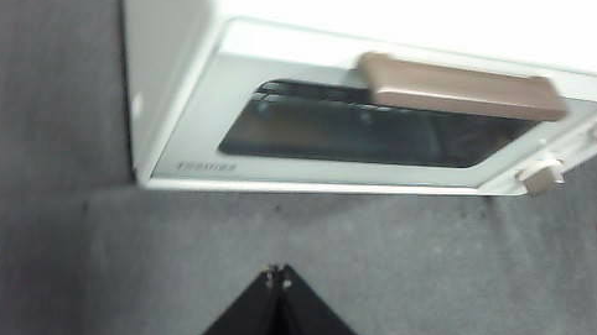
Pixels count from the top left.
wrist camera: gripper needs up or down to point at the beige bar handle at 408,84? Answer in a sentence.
To aim directly at the beige bar handle at 408,84, the end effector must shift, in its own camera frame, up.
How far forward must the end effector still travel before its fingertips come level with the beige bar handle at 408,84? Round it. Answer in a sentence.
Depth-wise, along the approach, the beige bar handle at 408,84 lies in front of the fingers by 7 inches.
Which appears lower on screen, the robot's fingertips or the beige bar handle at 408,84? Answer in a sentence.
In the picture, the robot's fingertips appear lower than the beige bar handle at 408,84.
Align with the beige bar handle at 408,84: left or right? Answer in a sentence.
The beige bar handle at 408,84 lies to the gripper's right.
